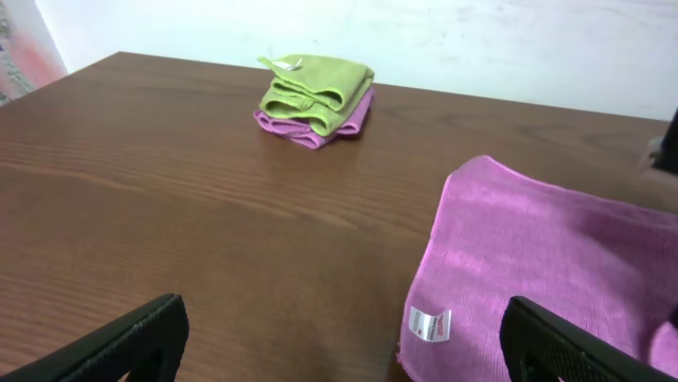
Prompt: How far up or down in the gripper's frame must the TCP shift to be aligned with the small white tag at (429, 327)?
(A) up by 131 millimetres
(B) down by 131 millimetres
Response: B

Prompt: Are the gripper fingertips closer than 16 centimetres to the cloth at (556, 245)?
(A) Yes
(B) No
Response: B

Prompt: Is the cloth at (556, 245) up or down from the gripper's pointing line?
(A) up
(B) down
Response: B

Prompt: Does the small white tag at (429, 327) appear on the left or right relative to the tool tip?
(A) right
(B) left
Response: A

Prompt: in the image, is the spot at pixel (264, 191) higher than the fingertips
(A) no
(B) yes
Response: B

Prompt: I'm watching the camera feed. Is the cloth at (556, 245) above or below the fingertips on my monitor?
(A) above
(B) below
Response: A

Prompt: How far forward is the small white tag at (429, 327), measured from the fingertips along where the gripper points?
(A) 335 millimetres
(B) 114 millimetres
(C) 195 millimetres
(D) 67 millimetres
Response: B

